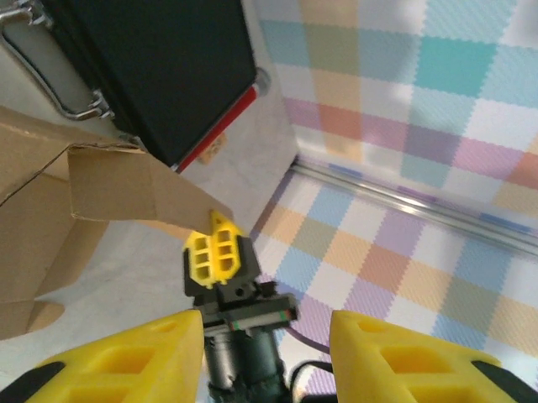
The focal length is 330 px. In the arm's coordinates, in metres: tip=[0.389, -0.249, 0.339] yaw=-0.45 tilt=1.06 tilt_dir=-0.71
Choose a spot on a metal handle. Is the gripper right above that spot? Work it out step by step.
Metal handle: at (39, 78)
Going straight down, the gripper lands: left of the image
Error right in the image: about 0.112 m
Error up in the image: about -0.010 m
Image right, in the arm's axes = (cos(yaw), sin(yaw)) = (cos(-0.45), sin(-0.45)) = (0.900, -0.435)
Image up, in the arm's axes = (-sin(yaw), cos(yaw)) = (0.435, 0.900)
Move = error right * image right + error up * image up = 0.112 * (0.900, -0.435) + (-0.010) * (0.435, 0.900) = (0.096, -0.058) m
New position = tip + move = (0.389, -0.249) + (0.096, -0.058) = (0.485, -0.307) m
Distance to move = sqrt(0.096^2 + (-0.058)^2) = 0.112 m
Lined up (within 0.02 m)? 0.112 >= 0.02, so no
